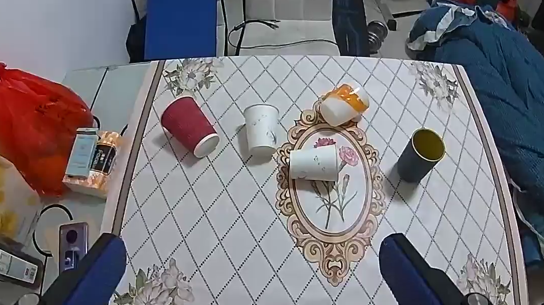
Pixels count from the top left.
### To close the gap between the red cup @ [185, 121] and the white cup @ [308, 162] by moving only the white cup @ [308, 162], which way should the arm slide it in the image, right or left? Format: JSON
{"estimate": "left"}

### On a mirror-reversed display of this view, which side of the red cup @ [185, 121] would the white cup @ [308, 162] show up on, right or left? Format: JSON
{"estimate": "left"}

